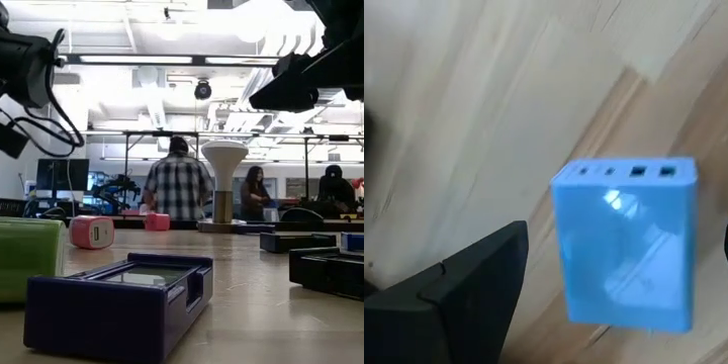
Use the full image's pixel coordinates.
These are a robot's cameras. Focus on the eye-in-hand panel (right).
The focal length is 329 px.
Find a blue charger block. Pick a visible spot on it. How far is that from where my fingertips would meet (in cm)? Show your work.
Where the fingertips would meet: pixel (625, 242), depth ≈ 11.0 cm
Blue charger block: pixel (624, 243), depth ≈ 10.5 cm
Ahead = object depth - fingertip depth = 10.5 - 11.0 = -0.5 cm
Right of the fingertips ≈ -0.1 cm
Down from the fingertips ≈ -0.1 cm
Distance = √(ahead² + right² + down²) = √((-0.5)² + (-0.1)² + (-0.1)²) = 0.5 cm
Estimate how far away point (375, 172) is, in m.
0.150
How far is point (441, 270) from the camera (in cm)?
7.2
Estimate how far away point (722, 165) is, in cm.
11.7
